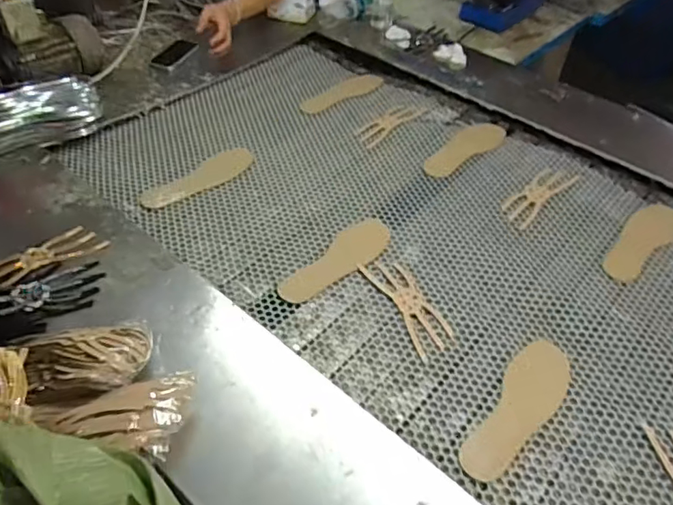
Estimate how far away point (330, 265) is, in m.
0.974
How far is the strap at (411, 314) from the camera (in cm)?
91.2
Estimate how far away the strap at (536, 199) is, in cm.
111.3
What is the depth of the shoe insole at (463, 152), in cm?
122.9
